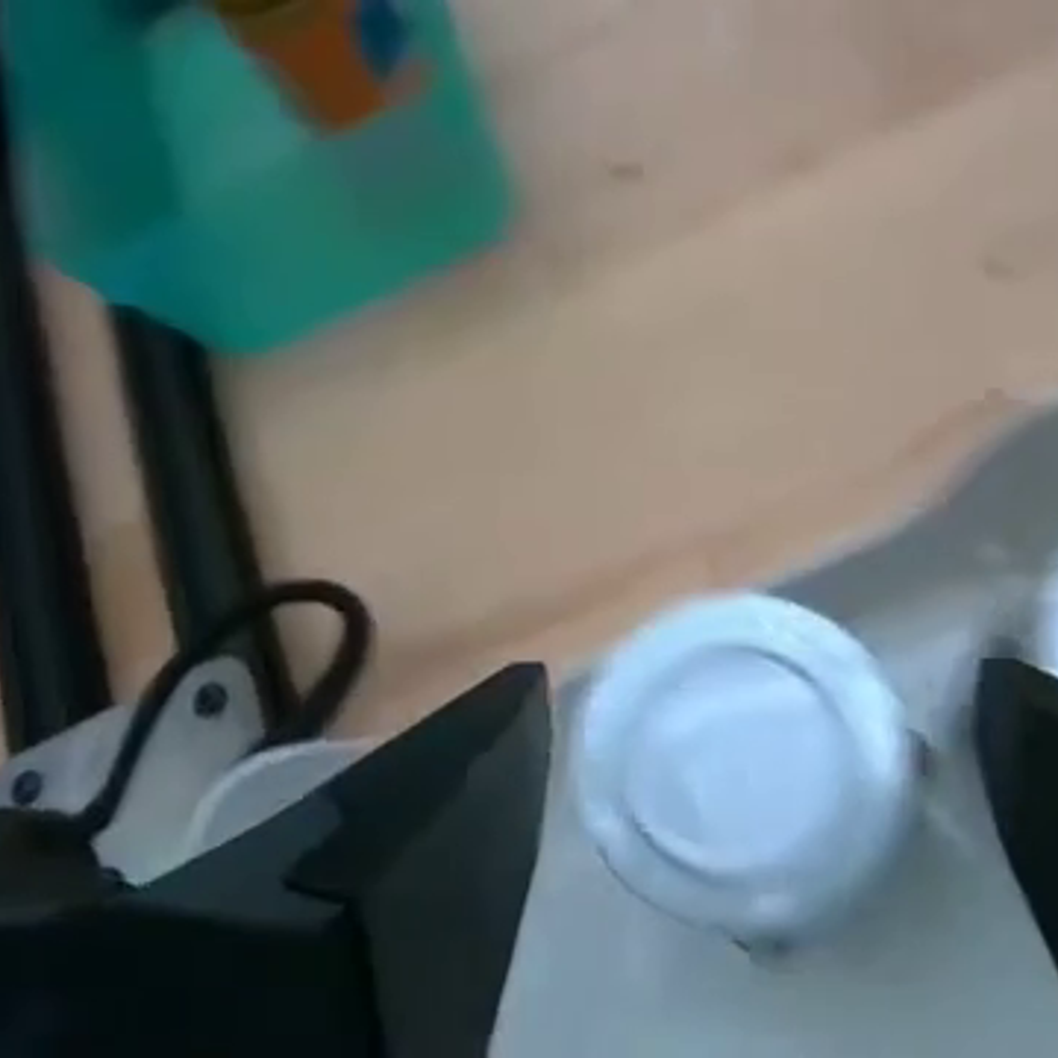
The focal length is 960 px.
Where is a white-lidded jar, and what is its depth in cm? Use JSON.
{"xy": [745, 765], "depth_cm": 12.8}
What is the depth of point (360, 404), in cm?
29.2
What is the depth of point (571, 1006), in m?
0.229
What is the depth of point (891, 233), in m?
0.274
